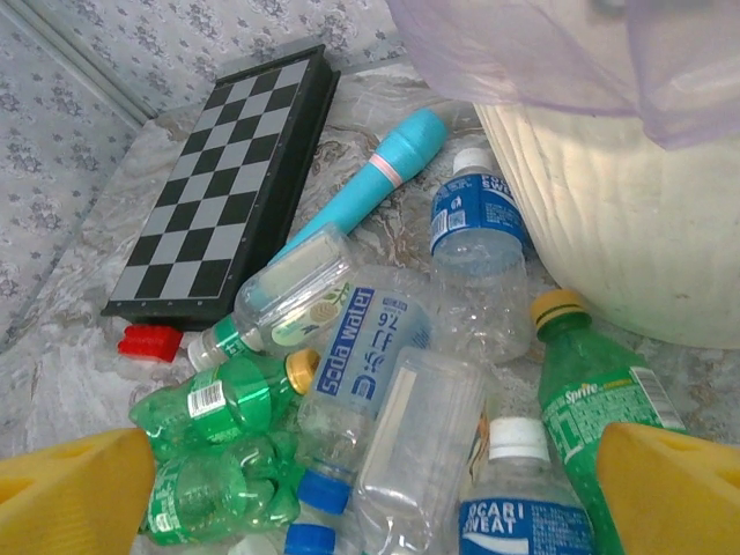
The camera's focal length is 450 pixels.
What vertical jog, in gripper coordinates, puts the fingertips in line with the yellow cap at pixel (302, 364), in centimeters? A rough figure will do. It's 12 centimeters down in the gripper's frame.
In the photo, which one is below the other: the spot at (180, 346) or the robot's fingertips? In the photo, the robot's fingertips are below the spot at (180, 346).
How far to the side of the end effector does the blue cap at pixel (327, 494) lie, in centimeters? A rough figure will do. 3 centimeters to the left, more or less.
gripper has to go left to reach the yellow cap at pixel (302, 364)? yep
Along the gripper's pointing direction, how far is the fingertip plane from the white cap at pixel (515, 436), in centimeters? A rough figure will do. 11 centimeters or so.
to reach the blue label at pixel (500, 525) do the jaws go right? yep
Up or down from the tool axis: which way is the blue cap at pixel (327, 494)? In the gripper's frame, pointing straight at the blue cap at pixel (327, 494) requires the gripper to move down.
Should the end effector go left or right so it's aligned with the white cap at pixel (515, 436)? right
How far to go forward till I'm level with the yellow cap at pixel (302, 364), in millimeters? Roughly 193 millimeters.
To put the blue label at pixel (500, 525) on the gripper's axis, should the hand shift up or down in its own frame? The gripper should go down.
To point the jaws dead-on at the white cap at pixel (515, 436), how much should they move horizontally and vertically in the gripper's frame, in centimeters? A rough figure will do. Move the gripper 7 centimeters to the right and 10 centimeters down.
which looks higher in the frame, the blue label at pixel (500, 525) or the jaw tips In the frame, the jaw tips appear higher than the blue label at pixel (500, 525).
